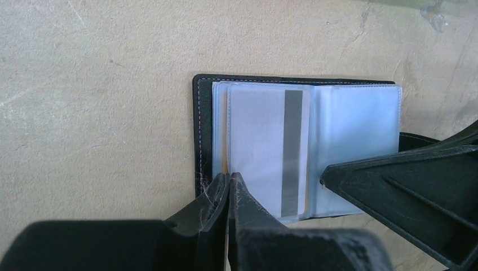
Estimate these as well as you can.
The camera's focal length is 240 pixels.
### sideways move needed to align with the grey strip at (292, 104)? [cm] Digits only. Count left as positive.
-4.0

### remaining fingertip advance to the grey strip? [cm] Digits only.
4.0

